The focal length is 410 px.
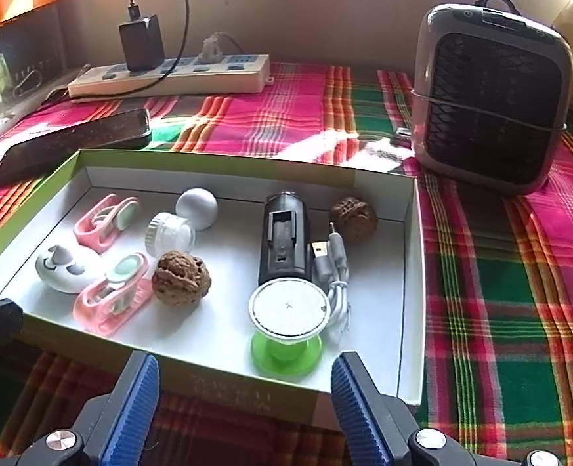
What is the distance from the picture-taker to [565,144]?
37.6 cm

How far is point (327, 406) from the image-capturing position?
139mm

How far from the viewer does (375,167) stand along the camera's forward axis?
12.20 inches

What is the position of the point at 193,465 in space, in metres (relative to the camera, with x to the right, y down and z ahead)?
(-0.036, 0.095, 0.143)

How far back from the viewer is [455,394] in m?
0.167

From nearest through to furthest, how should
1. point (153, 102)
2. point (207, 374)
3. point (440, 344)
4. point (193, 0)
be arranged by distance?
point (207, 374) < point (440, 344) < point (153, 102) < point (193, 0)

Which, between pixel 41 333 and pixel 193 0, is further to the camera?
pixel 193 0

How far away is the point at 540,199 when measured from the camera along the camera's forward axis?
11.25 inches

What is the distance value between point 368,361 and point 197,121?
28.3 centimetres

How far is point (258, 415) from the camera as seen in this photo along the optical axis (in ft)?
0.529

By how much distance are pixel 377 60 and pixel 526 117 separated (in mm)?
328

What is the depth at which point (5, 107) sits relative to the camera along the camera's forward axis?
47.8 cm

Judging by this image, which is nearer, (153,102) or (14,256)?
(14,256)

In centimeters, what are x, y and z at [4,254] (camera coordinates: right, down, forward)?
(-17.4, 1.1, 20.7)

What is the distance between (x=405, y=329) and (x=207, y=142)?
9.14 inches

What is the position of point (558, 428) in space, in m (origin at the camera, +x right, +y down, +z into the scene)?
(0.136, 0.090, 0.147)

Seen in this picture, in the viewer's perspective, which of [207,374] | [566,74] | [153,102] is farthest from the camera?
[153,102]

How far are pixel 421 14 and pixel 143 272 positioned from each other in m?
0.487

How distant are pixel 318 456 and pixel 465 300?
4.68 inches

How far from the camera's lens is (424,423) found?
15.7cm

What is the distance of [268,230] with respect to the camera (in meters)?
0.218

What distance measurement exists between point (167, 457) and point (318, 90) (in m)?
0.400

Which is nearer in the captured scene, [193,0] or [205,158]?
[205,158]
